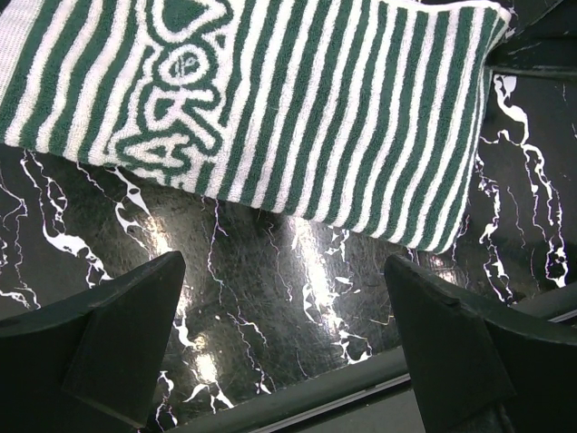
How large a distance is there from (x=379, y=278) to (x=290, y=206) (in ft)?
0.363

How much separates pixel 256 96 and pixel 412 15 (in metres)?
0.141

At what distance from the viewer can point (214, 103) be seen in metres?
0.244

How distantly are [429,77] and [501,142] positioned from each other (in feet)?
0.332

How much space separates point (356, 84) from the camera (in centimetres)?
26.3

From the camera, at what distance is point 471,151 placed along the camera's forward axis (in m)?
0.280

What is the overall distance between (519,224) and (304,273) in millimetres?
206

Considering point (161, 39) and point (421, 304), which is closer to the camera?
point (421, 304)

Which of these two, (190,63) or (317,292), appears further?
(317,292)

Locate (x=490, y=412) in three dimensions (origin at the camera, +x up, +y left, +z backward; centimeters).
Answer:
(-4.3, -4.4, -7.5)

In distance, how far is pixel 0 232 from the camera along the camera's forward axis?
0.261 meters

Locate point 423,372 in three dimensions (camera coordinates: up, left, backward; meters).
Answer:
(-0.050, -0.043, -0.112)

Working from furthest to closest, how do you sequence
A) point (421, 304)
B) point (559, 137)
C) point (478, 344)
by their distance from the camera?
point (559, 137) > point (421, 304) > point (478, 344)

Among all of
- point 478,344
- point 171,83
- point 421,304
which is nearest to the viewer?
point 478,344

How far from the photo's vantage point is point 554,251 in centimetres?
33.3

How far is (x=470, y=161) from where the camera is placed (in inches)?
11.15

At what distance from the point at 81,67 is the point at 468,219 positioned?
1.065ft

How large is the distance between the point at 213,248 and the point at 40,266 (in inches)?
5.18

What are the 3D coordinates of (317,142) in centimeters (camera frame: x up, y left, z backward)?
(5.5, -2.1, -26.4)

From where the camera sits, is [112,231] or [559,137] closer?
[112,231]

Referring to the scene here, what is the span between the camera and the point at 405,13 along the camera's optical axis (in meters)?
0.273

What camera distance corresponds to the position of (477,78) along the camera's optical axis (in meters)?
0.275

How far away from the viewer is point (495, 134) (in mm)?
312
